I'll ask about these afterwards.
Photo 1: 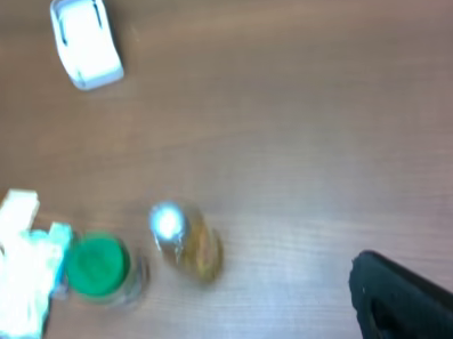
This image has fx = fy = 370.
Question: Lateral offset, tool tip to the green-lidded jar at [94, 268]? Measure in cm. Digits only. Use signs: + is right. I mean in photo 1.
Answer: -8.6

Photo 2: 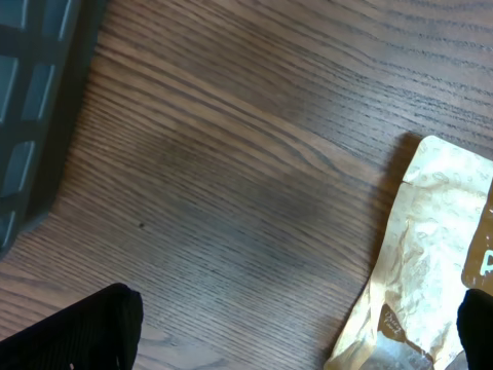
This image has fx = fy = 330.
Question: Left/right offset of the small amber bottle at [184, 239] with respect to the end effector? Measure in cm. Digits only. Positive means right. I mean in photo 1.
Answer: 0.7

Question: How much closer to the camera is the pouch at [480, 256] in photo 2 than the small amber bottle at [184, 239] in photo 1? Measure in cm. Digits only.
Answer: 14.5

